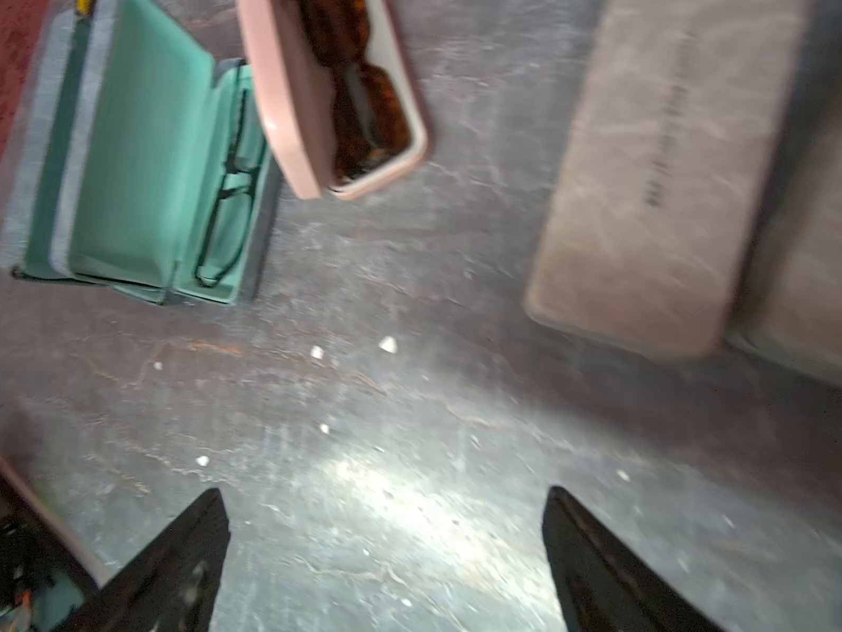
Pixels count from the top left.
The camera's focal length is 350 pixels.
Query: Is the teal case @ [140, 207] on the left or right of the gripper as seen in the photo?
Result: left
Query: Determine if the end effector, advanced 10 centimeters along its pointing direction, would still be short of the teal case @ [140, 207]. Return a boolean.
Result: true
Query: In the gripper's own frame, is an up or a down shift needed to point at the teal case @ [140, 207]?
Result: up
